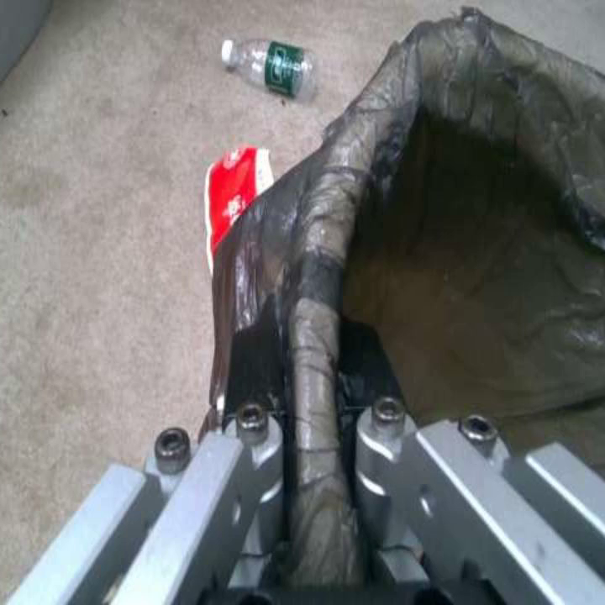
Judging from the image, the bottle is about 179 mm long.
